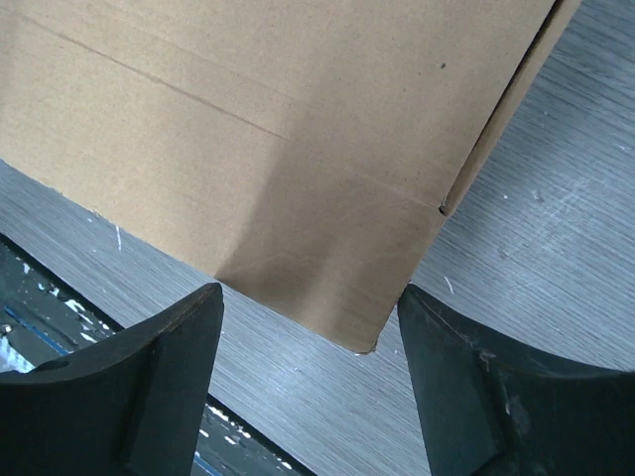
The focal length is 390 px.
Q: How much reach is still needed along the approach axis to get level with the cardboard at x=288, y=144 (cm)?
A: 2.2cm
